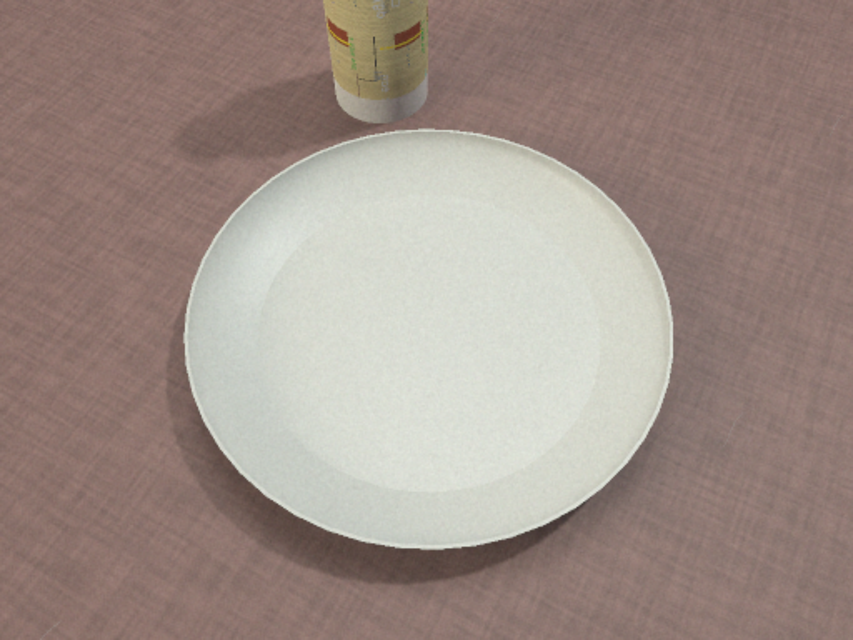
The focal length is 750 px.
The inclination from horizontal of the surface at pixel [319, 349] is 0°.
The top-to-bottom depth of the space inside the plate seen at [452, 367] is 1.6 cm.
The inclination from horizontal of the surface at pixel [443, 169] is 28°.
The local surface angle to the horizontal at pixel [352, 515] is 34°.
